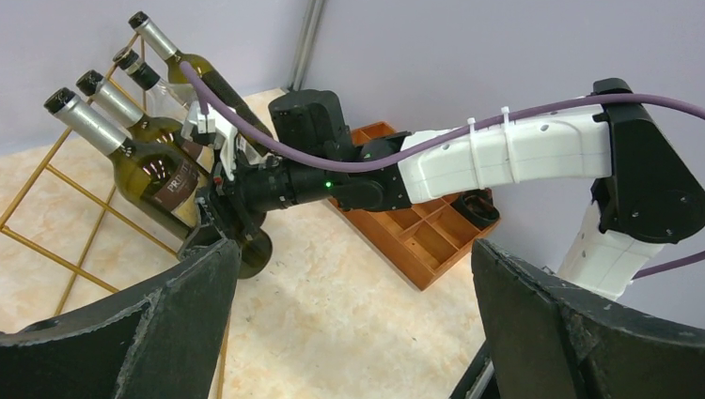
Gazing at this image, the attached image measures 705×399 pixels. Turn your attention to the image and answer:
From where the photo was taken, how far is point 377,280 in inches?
26.37

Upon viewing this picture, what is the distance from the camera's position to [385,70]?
88.9cm

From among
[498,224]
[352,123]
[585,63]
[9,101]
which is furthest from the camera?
[352,123]

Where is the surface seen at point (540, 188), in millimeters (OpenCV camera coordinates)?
(358, -22, 771)

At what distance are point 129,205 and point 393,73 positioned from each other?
0.577 m

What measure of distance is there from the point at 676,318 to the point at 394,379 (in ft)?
1.772

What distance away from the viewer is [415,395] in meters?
0.548

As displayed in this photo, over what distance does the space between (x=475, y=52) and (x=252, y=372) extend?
65.4 centimetres

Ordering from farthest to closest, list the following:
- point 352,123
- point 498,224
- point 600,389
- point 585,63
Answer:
point 352,123 > point 498,224 > point 585,63 > point 600,389

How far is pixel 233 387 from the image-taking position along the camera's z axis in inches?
19.00

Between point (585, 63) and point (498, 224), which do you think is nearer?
point (585, 63)

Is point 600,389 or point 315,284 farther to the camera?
point 315,284

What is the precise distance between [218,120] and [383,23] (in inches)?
22.30

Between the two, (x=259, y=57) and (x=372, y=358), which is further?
(x=259, y=57)

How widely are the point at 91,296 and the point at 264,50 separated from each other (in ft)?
2.056

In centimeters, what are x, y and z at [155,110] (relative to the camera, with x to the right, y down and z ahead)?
(-27.6, -12.5, 56.6)

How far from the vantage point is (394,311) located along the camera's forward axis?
0.637m

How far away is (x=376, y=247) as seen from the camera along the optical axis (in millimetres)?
721

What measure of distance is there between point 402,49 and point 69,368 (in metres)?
0.866

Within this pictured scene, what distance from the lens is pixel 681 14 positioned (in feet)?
1.829

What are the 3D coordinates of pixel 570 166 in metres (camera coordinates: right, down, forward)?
(0.185, -0.028, 0.343)

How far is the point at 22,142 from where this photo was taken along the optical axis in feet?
2.054

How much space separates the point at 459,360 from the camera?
0.609 metres
